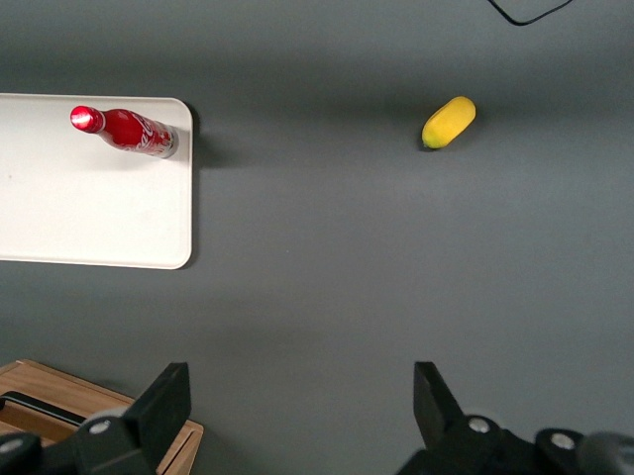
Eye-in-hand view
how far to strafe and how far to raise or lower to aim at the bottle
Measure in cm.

23.1 centimeters to the left / 14.5 centimeters up

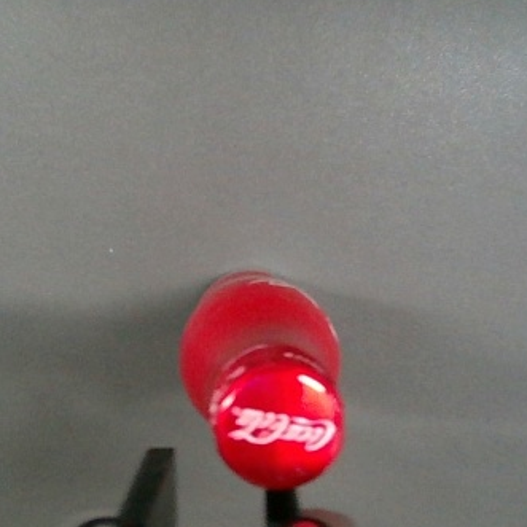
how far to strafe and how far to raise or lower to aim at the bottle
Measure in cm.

1.3 centimeters to the right / 3.5 centimeters up

